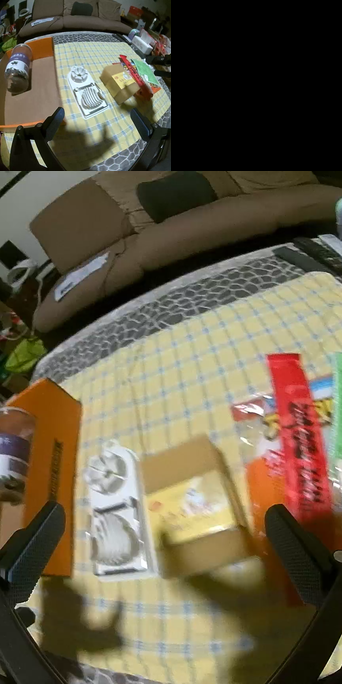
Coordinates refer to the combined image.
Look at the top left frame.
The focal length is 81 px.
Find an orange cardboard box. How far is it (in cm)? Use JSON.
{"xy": [42, 50], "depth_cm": 25.9}
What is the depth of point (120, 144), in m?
0.177
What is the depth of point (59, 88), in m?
0.234
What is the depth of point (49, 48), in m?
0.271
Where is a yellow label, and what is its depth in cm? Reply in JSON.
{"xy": [120, 82], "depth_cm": 22.8}
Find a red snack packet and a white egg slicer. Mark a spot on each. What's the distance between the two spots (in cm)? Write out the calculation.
Red snack packet: at (134, 73), depth: about 31.9 cm
White egg slicer: at (86, 90), depth: about 23.7 cm
Difference across the image: about 20.4 cm
Depth difference = 31.9 - 23.7 = 8.2 cm
Straight-line distance = sqrt(difference across the image^2 + depth difference^2) = sqrt(20.4^2 + 8.2^2) = 22.0 cm
